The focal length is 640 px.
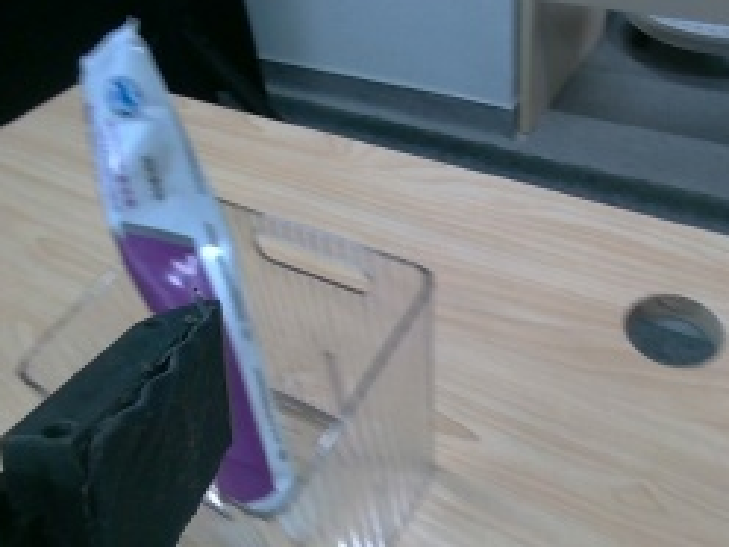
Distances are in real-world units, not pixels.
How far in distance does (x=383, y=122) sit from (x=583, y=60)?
593mm

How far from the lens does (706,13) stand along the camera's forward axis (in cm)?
111.7

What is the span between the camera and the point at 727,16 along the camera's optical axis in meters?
1.098

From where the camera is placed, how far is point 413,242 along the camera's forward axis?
39.2 cm

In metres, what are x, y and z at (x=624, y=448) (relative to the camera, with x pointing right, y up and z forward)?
(0.116, -0.078, 0.272)

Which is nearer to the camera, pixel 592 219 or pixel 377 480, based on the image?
pixel 377 480

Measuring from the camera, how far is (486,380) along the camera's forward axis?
31.0 centimetres

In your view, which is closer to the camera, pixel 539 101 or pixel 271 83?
pixel 539 101

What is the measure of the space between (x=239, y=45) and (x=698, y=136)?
105.1 cm

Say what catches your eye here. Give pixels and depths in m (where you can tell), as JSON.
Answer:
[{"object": "tube", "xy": [177, 254], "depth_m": 0.233}, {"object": "box", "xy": [363, 380]}]

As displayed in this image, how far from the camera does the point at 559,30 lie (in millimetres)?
1454

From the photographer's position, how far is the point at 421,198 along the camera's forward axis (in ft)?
1.385

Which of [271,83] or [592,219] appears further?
[271,83]

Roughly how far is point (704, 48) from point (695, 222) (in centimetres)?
62.6

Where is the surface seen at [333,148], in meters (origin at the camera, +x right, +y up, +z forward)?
(-0.021, 0.092, 0.479)

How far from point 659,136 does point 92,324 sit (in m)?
1.437

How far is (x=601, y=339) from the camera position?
31.7 centimetres

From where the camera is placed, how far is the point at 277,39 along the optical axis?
5.444ft
